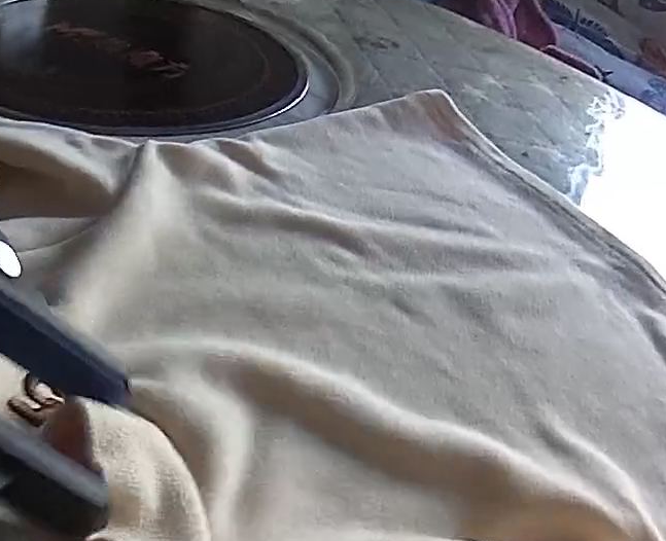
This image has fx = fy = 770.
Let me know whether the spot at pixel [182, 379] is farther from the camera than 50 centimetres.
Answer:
No.
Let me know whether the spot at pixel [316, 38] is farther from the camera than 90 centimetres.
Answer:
No.
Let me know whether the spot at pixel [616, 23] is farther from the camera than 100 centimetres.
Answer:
Yes.
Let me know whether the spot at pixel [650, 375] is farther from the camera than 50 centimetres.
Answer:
No.
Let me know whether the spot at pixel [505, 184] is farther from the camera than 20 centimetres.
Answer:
Yes.
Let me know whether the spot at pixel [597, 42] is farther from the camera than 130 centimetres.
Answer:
Yes.
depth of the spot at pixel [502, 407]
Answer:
Looks like 27.4 centimetres.
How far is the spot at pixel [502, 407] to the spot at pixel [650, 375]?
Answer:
That's roughly 8.9 centimetres.
